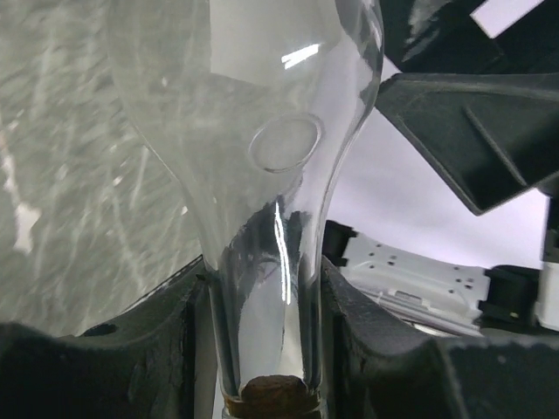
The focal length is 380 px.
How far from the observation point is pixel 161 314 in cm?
8.3

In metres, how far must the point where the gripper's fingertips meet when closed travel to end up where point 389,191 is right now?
0.71

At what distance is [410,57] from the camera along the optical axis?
0.23 m

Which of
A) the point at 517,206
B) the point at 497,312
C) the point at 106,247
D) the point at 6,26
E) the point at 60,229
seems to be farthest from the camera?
the point at 517,206

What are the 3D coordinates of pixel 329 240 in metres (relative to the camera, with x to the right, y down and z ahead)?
(0.075, 0.046, 0.560)

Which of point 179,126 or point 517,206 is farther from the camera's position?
point 517,206

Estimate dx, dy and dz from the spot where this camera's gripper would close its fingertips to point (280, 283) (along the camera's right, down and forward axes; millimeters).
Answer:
(3, 2, -46)

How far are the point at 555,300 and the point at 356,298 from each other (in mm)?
423

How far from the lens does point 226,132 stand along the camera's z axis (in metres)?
0.09

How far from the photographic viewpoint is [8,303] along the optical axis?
265mm

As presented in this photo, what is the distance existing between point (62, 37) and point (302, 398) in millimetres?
273

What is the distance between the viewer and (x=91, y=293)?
1.091ft

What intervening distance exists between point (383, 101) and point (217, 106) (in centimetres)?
7.4

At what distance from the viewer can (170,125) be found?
0.307ft

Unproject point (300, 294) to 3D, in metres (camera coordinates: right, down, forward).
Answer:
(0.006, 0.024, 0.105)

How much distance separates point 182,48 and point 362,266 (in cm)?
48.5

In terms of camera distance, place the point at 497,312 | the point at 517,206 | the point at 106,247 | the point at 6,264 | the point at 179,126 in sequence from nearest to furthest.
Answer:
1. the point at 179,126
2. the point at 6,264
3. the point at 106,247
4. the point at 497,312
5. the point at 517,206

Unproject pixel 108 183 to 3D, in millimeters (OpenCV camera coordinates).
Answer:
(-144, -22, 320)

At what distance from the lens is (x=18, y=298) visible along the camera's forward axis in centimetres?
27.1

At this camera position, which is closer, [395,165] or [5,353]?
[5,353]

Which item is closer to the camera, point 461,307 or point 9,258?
point 9,258

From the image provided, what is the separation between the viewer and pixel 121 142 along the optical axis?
12.71 inches

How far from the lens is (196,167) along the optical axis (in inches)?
3.81

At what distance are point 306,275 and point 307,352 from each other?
21 mm

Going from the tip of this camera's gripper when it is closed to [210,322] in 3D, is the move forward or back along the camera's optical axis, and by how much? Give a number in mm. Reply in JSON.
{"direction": "back", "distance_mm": 46}

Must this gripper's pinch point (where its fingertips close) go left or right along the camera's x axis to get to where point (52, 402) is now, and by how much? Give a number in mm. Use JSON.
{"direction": "left", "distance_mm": 23}

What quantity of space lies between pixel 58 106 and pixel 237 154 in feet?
0.75
